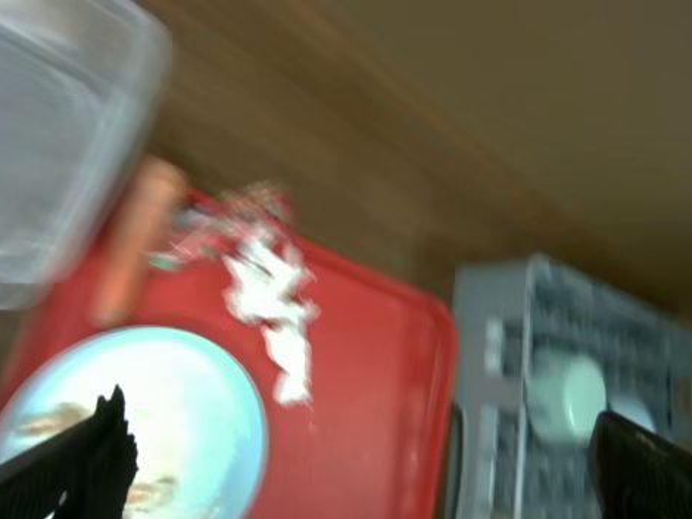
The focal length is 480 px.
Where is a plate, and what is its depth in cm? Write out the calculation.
Position in the image: (195, 413)
Endpoints: (30, 378), (262, 474)
Apparent span = √((262 − 30)² + (474 − 378)²) = 251 px
True span ≈ 18.4 cm
Distance = focal length × true span ÷ apparent span = 480 × 18.4 ÷ 251 = 35.2 cm
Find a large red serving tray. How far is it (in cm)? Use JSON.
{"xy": [355, 443], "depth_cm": 47.3}
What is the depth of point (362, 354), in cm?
49.2
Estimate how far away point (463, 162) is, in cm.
63.4
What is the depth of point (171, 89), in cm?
41.0
